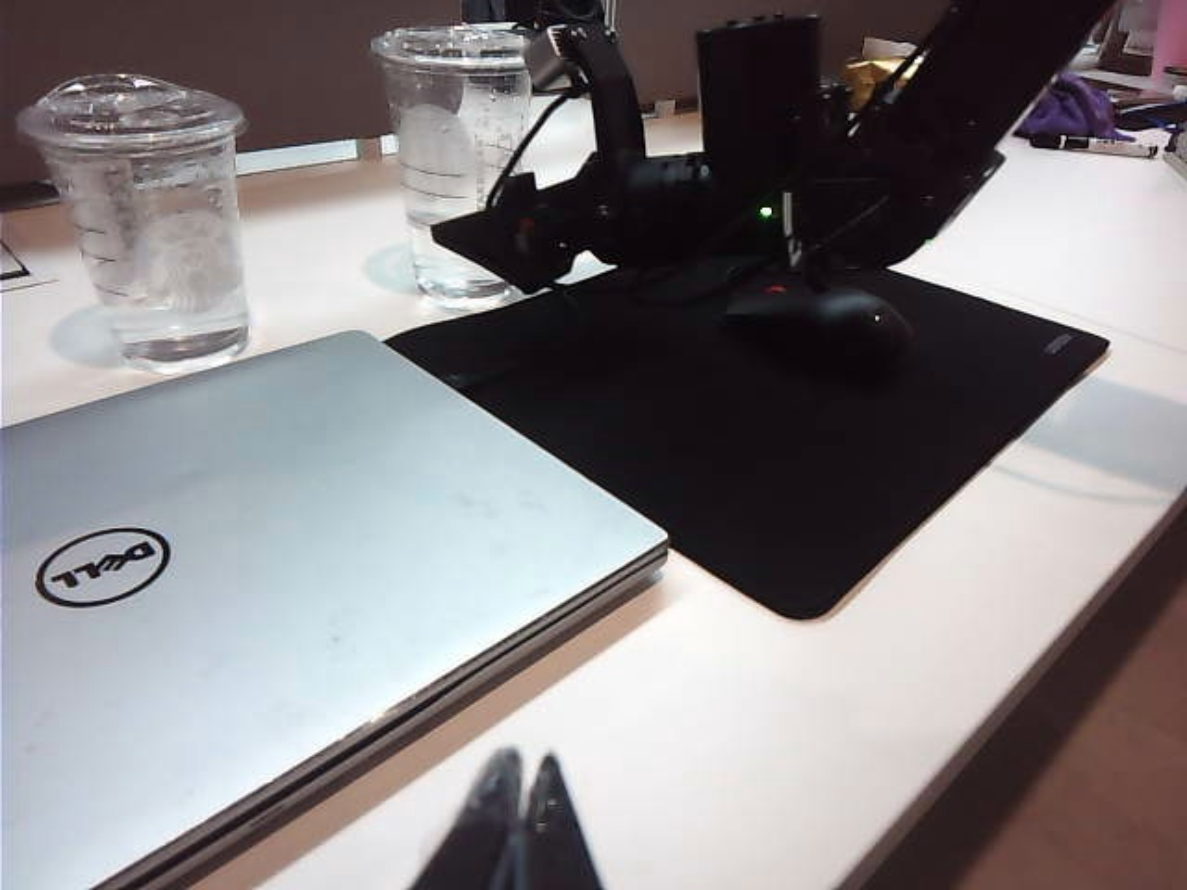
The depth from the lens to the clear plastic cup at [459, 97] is 0.455m.
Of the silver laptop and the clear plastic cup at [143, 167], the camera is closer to the silver laptop.
